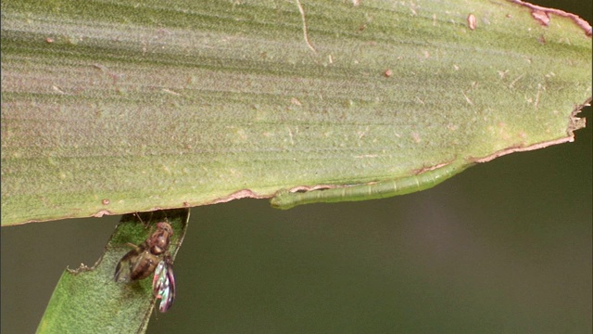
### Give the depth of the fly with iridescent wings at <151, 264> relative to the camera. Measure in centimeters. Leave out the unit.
6.1

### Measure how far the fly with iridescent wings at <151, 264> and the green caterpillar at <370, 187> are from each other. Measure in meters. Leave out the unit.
0.017

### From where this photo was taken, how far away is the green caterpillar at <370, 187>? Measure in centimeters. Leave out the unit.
6.2

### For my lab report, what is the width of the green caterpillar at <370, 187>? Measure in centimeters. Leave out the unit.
0.1

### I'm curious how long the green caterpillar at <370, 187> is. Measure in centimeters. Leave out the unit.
1.5

